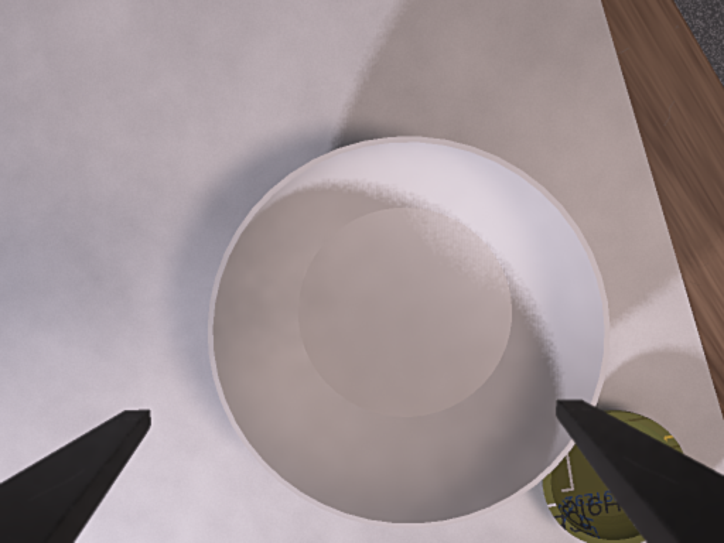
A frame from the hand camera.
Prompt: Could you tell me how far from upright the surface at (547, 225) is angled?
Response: ~19 deg

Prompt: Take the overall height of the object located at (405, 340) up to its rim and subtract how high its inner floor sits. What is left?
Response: ~5.3 centimetres

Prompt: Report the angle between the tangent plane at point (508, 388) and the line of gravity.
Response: ~50 deg

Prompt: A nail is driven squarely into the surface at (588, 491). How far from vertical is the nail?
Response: ~0 deg

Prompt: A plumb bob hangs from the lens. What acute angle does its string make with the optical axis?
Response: ~9 deg

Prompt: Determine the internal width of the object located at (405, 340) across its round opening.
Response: ~16.3 centimetres

